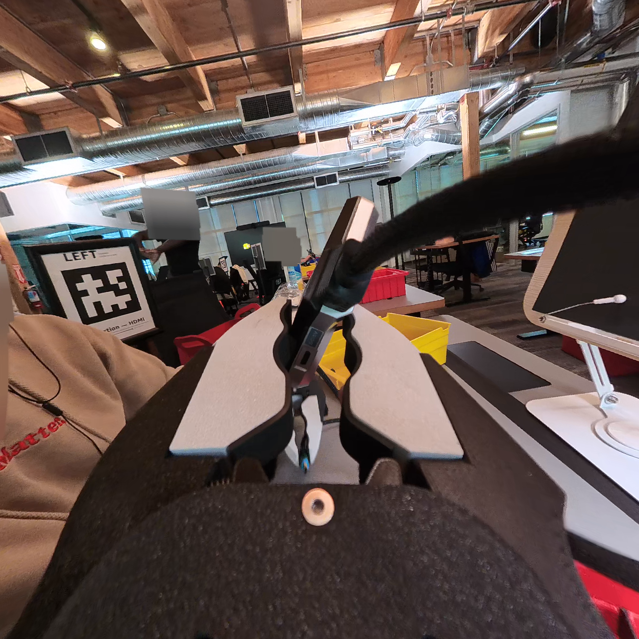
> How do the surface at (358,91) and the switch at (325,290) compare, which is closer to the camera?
The switch at (325,290) is closer.
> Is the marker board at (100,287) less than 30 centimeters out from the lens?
No
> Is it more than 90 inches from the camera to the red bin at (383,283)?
No
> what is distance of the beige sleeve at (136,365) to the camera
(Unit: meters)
I'd say 0.493 meters.
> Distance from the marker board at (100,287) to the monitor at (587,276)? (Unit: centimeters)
About 106.1 centimeters apart.
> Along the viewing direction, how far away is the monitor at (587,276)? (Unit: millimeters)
I'd say 376 millimeters.
